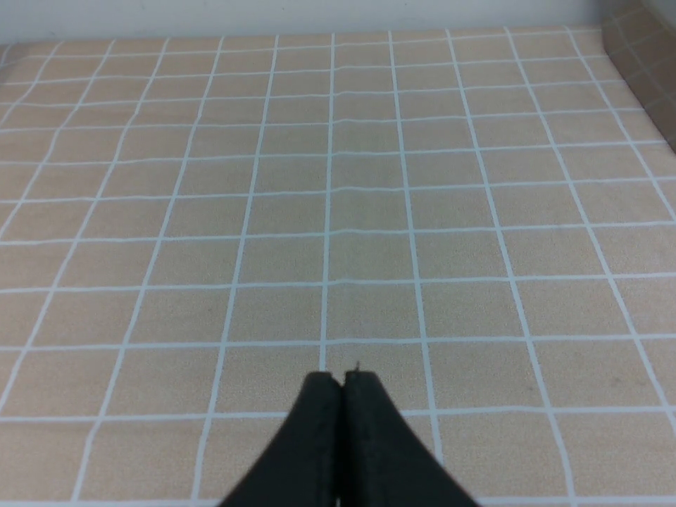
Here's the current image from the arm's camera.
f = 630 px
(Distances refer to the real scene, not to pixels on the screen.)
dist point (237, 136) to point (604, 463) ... 29.3 cm
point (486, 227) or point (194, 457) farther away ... point (486, 227)
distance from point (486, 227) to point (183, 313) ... 16.6 cm
